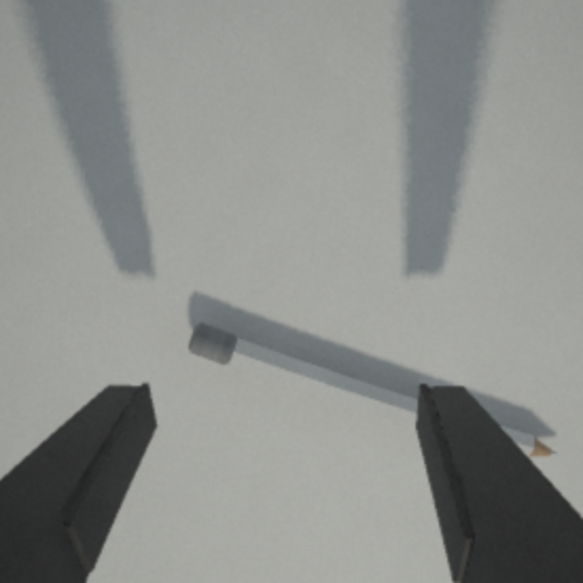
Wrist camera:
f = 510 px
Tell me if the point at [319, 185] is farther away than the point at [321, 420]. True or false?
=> False
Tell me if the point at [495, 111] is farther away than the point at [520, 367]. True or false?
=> False
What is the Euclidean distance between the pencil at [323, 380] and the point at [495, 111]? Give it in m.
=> approx 0.073 m
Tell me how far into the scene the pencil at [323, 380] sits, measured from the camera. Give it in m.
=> About 0.120 m from the camera.
